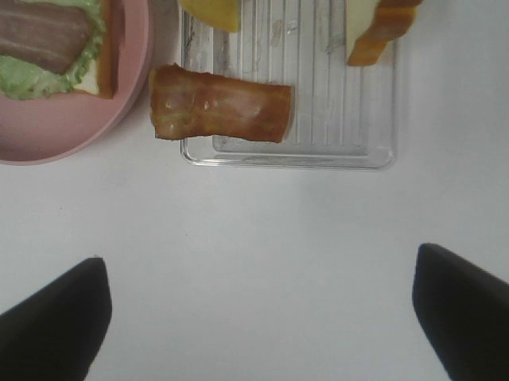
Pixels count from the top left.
### Which side of the bread slice located at (375, 21), right or left in the camera view, faces away from the bacon strip located at (193, 103)?
right

### Which side edge of the image is the plate located at (41, 130) close to, left or right?
left

### Which half of the photo should I crop off to keep the part of the plate located at (41, 130), left or right?
right

### If this picture were rotated 90 degrees counterclockwise, which of the sandwich located at (56, 41) or the bacon strip located at (193, 103) would be further left?
the sandwich

